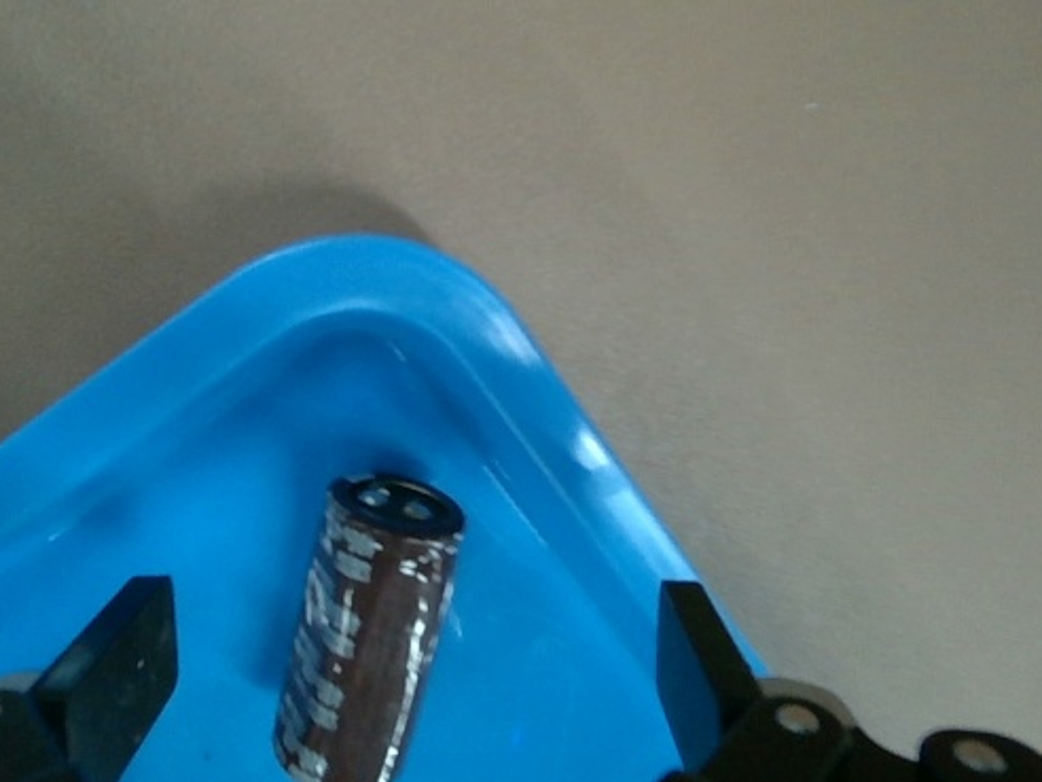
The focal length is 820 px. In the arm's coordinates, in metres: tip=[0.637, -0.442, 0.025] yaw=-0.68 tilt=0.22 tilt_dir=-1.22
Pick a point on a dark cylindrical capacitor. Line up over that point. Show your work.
Dark cylindrical capacitor: at (380, 579)
Spot straight below the gripper: (417, 624)
Offset right in the picture ~ -0.008 m
Offset up in the picture ~ 0.013 m
Picture right, in the arm's axes = (cos(yaw), sin(yaw)) = (cos(-0.68), sin(-0.68)) = (0.778, -0.629)
Picture up, in the arm's axes = (-sin(yaw), cos(yaw)) = (0.629, 0.778)
Move = offset right * picture right + offset up * picture up = -0.008 * (0.778, -0.629) + 0.013 * (0.629, 0.778) = (0.002, 0.015) m
New position = tip + move = (0.637, -0.442) + (0.002, 0.015) = (0.639, -0.427) m
Length of the move = sqrt(0.002**2 + 0.015**2) = 0.015 m
Lined up before moving (within 0.02 m)? 0.015 < 0.02, so yes
